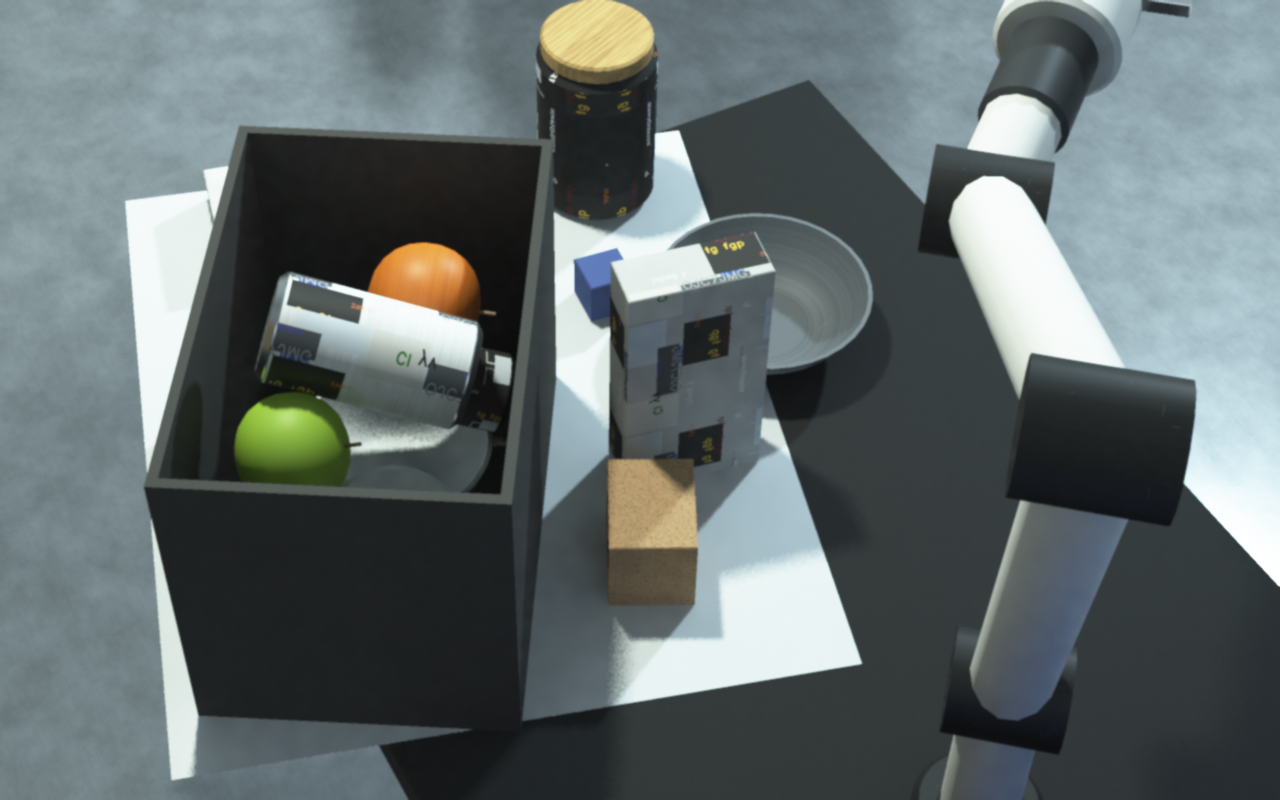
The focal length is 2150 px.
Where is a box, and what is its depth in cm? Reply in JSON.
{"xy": [690, 353], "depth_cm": 137.1}
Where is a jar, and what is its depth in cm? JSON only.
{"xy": [598, 106], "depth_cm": 154.6}
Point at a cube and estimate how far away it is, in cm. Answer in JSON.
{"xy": [595, 282], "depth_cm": 154.2}
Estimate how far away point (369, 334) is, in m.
1.231
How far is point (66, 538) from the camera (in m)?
2.306
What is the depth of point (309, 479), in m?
1.231
